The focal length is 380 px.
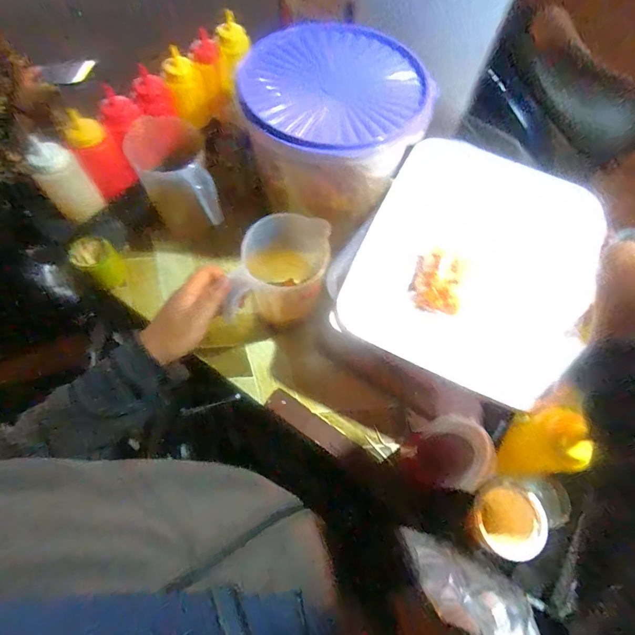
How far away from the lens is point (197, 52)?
0.627 metres

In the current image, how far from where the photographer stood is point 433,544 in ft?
1.406

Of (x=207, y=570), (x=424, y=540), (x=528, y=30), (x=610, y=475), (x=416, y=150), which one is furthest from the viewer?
(x=528, y=30)

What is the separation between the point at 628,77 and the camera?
108.5 centimetres

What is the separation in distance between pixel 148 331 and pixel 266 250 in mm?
192

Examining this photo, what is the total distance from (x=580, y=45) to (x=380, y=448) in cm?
122.2

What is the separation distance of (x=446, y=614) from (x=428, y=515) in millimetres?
101

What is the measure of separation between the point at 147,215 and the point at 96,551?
533 mm

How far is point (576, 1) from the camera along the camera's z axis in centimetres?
94.4

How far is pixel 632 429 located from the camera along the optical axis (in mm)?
219

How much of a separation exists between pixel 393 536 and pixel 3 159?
125.0cm

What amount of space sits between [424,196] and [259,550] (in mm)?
557

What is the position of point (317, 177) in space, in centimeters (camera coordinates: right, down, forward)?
(0.0, -19.3, 53.2)

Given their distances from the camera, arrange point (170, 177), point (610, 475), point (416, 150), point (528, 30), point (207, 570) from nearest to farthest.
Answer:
1. point (610, 475)
2. point (207, 570)
3. point (170, 177)
4. point (416, 150)
5. point (528, 30)

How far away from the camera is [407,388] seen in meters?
0.549

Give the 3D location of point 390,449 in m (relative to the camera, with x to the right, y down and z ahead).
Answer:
(0.102, 0.183, 0.534)

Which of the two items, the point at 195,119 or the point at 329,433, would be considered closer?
the point at 329,433

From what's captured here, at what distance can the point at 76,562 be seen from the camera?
0.209m

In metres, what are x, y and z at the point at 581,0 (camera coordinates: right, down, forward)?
(0.648, -0.779, 0.945)

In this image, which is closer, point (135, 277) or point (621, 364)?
point (621, 364)

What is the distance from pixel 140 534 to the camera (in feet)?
0.834

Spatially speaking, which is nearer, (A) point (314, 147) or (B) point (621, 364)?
(B) point (621, 364)

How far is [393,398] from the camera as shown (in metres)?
0.560
